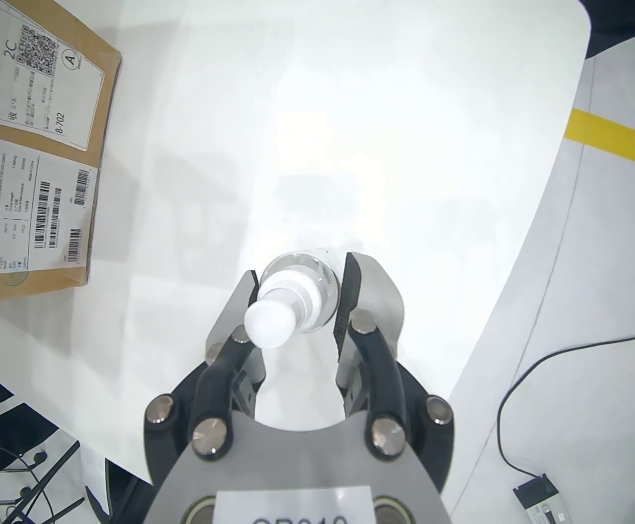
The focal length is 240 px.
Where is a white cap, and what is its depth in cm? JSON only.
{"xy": [287, 306], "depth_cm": 7.6}
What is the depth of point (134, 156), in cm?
21.7
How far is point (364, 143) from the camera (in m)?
0.182
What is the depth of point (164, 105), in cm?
20.7
